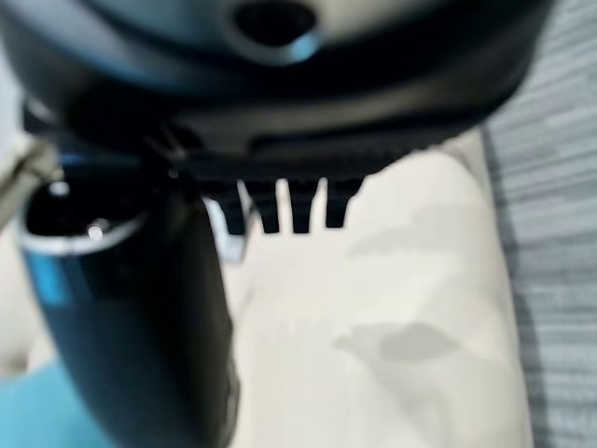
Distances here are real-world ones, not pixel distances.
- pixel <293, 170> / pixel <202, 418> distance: 7.9 cm
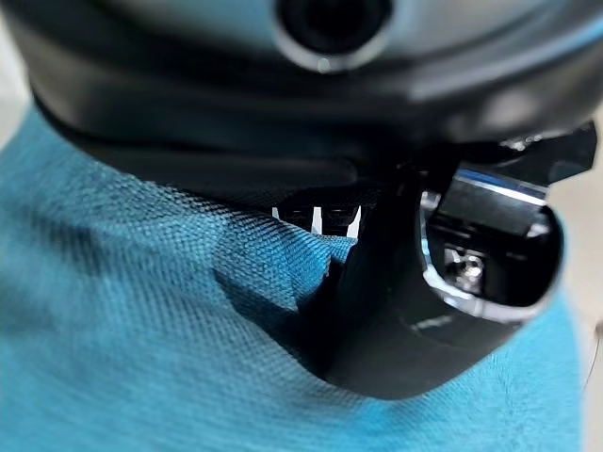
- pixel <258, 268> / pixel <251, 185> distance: 2.3 cm
